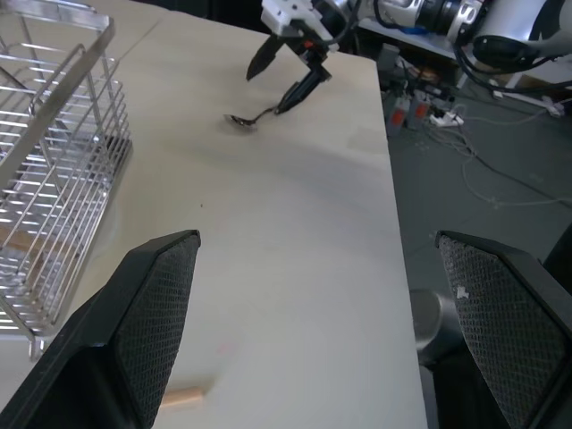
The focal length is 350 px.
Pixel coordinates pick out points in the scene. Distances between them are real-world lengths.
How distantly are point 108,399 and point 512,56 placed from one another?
0.42 metres

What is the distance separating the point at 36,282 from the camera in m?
0.19

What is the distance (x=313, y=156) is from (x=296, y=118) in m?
0.07

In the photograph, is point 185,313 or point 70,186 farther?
point 70,186

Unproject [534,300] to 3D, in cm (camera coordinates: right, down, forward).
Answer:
(4.6, 1.6, 6.4)

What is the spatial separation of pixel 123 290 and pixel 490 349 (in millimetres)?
79

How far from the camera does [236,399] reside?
0.23 metres

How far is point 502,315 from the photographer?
0.07 m

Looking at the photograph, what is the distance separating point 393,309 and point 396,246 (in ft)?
0.24

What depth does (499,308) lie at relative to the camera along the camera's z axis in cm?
7.5

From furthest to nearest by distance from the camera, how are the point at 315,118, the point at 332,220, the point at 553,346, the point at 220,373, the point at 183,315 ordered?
the point at 315,118
the point at 332,220
the point at 220,373
the point at 183,315
the point at 553,346

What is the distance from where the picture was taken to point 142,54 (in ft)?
1.61

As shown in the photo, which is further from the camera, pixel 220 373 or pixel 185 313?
pixel 220 373

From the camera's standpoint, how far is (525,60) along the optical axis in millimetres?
342

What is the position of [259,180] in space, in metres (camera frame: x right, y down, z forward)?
(-0.027, -0.038, 0.369)

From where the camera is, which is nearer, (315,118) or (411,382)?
(411,382)

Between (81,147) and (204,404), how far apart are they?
0.682ft

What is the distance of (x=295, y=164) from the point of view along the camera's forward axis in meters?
0.40

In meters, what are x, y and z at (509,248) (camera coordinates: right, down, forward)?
(0.050, 0.007, 0.079)

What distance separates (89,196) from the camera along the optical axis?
27.6 centimetres

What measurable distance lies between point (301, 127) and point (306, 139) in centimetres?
2.5

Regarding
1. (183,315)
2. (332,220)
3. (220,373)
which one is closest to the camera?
(183,315)

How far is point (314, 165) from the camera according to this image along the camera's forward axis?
405 millimetres
